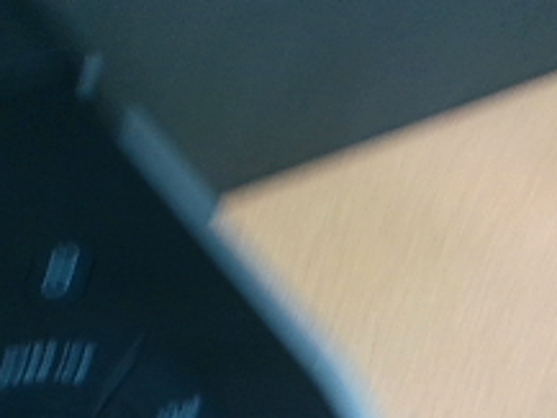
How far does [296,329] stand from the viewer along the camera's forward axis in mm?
155

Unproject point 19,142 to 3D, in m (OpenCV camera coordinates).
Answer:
(-0.061, -0.016, 0.187)

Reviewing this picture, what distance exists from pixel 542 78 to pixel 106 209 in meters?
0.673

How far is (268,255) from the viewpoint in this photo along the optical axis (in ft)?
1.962

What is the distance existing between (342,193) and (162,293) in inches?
19.97

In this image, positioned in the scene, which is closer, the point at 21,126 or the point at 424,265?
the point at 21,126

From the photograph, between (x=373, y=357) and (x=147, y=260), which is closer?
(x=147, y=260)

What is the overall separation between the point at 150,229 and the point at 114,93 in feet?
1.135

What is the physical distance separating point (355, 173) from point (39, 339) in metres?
0.545

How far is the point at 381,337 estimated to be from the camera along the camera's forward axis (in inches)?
21.69

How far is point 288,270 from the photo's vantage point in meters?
0.589

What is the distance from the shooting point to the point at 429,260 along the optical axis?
61.1 cm

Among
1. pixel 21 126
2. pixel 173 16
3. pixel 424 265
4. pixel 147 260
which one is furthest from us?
pixel 424 265

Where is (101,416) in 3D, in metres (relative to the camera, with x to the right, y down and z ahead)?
(-0.030, 0.036, 0.136)

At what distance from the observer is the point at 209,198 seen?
0.610 meters

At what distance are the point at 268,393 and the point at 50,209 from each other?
0.214 feet

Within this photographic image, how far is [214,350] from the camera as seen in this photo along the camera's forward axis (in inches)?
5.85

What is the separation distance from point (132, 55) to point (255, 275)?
1.132 ft

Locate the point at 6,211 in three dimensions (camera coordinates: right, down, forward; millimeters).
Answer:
(-58, 1, 170)

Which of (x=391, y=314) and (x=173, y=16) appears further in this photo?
(x=391, y=314)

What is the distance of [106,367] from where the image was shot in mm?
143

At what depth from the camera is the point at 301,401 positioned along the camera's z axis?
14.2cm

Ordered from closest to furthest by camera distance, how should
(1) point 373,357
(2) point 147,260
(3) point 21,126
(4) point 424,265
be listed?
1. (2) point 147,260
2. (3) point 21,126
3. (1) point 373,357
4. (4) point 424,265
